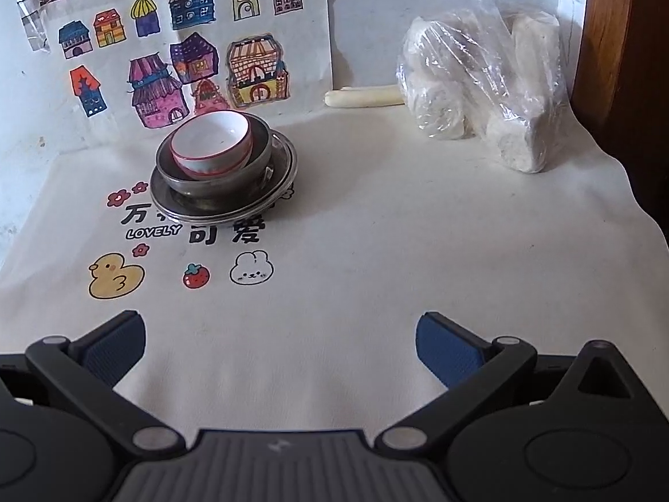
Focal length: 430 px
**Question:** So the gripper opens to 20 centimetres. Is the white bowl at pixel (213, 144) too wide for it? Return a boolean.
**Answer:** false

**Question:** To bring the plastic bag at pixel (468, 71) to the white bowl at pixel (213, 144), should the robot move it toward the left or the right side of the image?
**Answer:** left

